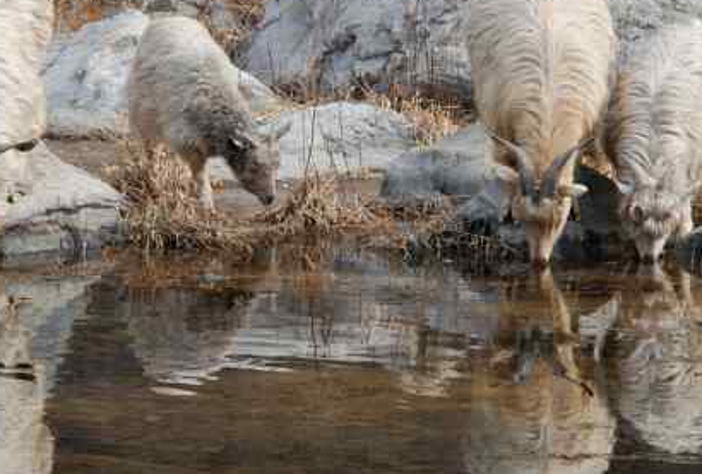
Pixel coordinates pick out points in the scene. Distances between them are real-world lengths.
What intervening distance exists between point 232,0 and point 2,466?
11908 millimetres

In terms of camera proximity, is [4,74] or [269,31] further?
[269,31]

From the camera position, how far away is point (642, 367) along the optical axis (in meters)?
7.31

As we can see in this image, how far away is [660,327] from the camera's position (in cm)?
812

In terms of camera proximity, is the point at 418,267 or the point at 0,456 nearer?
the point at 0,456

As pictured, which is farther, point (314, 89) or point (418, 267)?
point (314, 89)

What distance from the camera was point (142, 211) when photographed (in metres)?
10.0

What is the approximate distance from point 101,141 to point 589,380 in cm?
618

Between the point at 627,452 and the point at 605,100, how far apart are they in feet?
14.6

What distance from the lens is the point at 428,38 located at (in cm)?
1398

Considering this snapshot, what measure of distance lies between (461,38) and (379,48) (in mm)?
707

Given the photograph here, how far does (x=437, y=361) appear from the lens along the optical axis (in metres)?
7.27

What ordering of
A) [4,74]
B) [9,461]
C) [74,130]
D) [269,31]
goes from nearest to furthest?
[9,461] → [4,74] → [74,130] → [269,31]

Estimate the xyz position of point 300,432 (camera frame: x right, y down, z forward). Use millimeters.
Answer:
(-164, 633, 6102)

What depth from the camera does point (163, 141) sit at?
10269 mm

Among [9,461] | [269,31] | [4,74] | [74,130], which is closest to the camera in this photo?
[9,461]

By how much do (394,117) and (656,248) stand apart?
3260mm

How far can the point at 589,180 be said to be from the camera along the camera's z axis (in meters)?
10.3

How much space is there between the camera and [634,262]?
32.3 feet

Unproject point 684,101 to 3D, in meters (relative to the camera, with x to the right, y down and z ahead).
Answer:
(1.79, -0.73, 10.14)

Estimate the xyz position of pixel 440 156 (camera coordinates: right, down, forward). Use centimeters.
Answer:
(52, -46, 1085)

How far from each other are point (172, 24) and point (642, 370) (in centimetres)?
422

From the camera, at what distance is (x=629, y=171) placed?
9.87m
